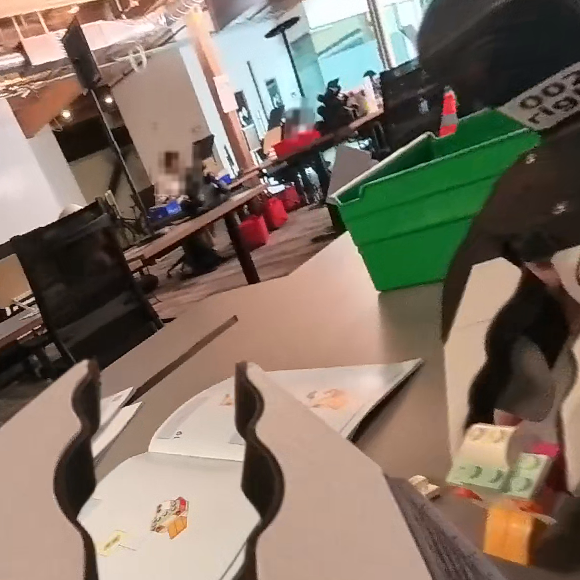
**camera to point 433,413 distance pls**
Approximately 32.2 cm.

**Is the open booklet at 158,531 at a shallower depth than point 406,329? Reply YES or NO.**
YES

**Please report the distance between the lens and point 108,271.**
Its depth is about 223.9 cm.

